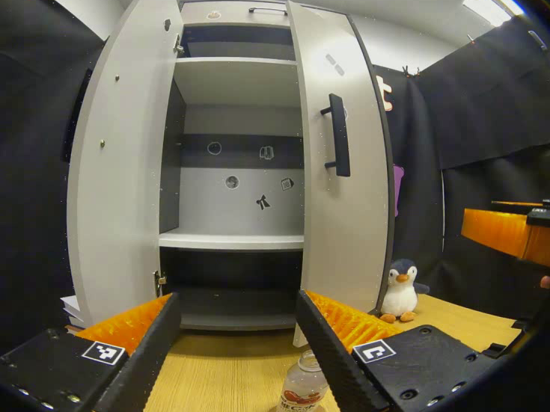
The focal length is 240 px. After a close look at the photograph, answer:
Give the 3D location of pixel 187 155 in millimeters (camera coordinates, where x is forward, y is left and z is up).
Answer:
(667, 260, 173)

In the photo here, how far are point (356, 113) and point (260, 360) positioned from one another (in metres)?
0.66

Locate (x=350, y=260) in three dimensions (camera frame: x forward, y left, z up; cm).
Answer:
(45.5, -15.4, -12.5)

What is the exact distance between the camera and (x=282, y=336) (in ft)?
1.89

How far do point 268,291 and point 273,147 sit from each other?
486 mm

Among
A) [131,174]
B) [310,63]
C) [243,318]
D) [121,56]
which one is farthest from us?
[243,318]

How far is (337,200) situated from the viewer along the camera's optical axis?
430 millimetres

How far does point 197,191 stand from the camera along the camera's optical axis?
0.68 m

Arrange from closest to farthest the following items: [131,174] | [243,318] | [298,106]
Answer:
[131,174] → [243,318] → [298,106]

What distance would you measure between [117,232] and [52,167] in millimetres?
795

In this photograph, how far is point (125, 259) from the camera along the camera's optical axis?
248mm

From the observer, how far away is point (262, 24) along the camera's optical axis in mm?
457

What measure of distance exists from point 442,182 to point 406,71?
28.44 inches

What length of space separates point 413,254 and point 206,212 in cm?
94.7

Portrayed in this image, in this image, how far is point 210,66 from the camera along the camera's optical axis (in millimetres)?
453

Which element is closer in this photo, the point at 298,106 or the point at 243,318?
the point at 243,318

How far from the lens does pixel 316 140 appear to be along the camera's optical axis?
1.322 feet

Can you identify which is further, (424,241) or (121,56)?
(424,241)

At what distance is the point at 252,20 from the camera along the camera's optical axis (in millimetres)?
451

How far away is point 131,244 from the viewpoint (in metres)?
0.27

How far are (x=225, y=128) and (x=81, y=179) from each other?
584 millimetres

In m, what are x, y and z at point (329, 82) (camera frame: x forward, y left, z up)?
(0.419, -0.121, 0.279)
